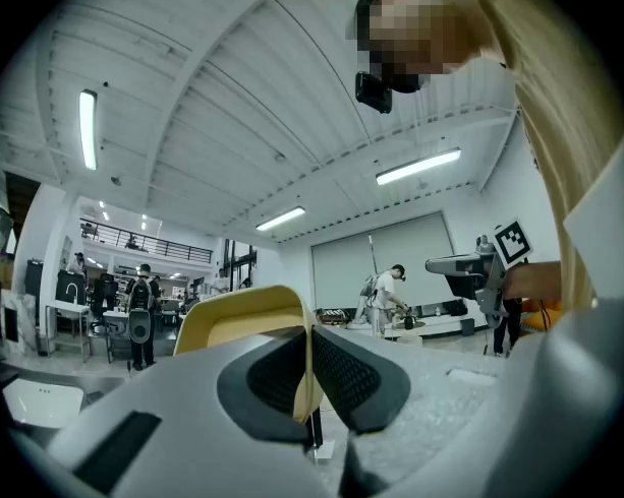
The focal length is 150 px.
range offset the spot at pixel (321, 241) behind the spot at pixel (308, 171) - 2.07 m
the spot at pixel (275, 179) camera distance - 2.23 m
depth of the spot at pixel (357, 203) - 3.06 m
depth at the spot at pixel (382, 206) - 3.21 m
